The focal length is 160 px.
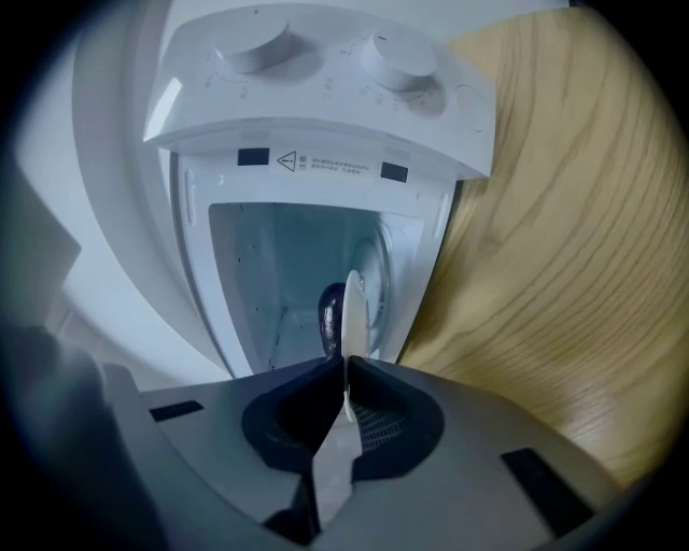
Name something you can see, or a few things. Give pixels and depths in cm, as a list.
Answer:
- eggplant [331,313]: 13.6 cm
- plate [353,311]: 12.3 cm

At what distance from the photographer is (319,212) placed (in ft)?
1.136

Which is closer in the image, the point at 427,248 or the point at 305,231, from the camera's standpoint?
the point at 427,248

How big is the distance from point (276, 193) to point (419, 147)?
4.21 inches

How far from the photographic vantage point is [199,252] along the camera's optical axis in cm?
10.4

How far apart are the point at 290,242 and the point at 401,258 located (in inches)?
10.66

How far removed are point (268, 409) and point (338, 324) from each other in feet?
0.305

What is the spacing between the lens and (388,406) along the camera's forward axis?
6.9 centimetres

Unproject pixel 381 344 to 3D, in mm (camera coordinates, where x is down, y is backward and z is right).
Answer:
(97, -214, 45)

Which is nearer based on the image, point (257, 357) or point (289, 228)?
point (257, 357)

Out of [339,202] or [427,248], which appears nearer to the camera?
[339,202]

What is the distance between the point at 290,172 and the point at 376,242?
0.157m

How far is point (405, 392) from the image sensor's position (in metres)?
0.063

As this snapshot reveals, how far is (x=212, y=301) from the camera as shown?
0.405 ft

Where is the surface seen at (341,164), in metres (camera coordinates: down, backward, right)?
(-0.081, -0.105, -0.006)

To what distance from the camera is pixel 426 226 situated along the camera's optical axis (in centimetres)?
14.2

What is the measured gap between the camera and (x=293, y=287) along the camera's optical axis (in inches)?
15.97

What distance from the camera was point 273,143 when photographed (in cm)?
8.6
